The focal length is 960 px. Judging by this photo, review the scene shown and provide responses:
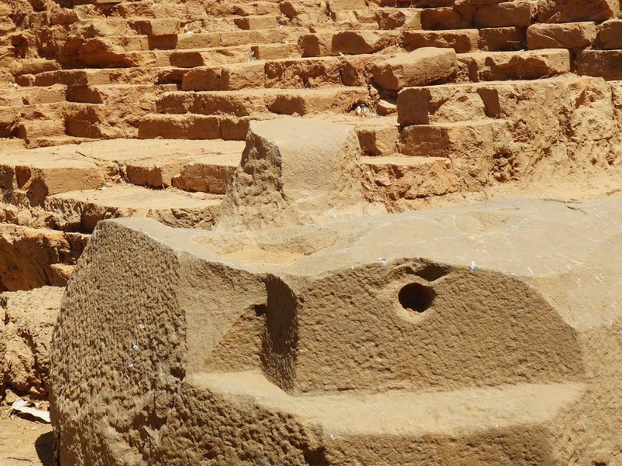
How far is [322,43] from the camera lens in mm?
7449

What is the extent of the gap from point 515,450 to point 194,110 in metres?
5.44

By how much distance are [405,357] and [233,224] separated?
3.27ft

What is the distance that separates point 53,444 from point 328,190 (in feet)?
4.02

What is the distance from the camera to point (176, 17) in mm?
8796

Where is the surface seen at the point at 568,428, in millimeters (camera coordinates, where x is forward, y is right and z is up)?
(1994, 522, -398)

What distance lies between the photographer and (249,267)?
2.36 meters

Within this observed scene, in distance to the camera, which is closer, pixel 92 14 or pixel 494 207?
pixel 494 207

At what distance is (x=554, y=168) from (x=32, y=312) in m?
3.28

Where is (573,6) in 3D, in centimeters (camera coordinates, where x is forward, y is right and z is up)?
(669, 181, 157)

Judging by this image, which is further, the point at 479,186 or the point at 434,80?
the point at 434,80

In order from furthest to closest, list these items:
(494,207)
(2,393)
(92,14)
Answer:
1. (92,14)
2. (2,393)
3. (494,207)

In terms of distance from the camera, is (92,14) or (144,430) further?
(92,14)

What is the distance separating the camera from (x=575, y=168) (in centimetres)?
582

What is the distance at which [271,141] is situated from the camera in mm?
3059

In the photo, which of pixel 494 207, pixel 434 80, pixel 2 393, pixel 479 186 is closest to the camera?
pixel 494 207

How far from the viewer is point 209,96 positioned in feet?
22.6

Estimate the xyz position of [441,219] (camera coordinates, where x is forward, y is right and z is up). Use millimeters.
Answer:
(2466, 330, 36)

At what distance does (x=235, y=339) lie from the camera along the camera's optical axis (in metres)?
2.28

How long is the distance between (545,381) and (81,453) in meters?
1.25

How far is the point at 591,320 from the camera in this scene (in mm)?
2085

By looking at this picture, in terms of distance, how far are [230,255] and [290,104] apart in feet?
12.7

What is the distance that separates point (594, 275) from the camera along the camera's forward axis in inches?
86.7
